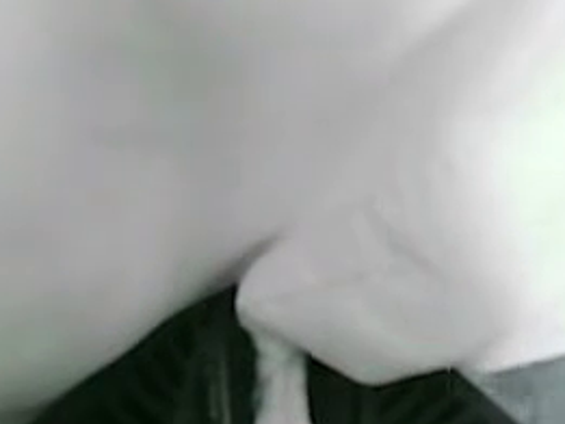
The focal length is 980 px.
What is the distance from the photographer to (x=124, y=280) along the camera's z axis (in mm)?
141

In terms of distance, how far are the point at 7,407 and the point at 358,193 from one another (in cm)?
5.8

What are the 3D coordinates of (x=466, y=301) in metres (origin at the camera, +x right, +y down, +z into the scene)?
(0.024, 0.012, 0.130)

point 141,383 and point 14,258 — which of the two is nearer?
point 141,383

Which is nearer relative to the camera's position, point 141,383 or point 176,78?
point 141,383

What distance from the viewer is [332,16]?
12.7 centimetres

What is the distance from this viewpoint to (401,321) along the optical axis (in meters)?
0.129

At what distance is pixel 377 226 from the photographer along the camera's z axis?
132mm

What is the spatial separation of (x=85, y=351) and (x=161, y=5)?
50 millimetres

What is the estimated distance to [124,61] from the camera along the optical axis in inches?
5.17

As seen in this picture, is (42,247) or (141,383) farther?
(42,247)

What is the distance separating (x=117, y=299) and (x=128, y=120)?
26 millimetres

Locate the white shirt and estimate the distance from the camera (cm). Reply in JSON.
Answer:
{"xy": [120, 1], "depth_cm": 12.9}

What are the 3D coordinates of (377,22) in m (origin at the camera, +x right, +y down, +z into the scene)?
(0.012, -0.025, 0.126)

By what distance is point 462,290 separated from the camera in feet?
0.426

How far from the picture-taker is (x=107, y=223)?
13.9 centimetres

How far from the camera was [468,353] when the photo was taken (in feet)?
0.423

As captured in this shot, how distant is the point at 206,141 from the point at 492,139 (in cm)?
3.9
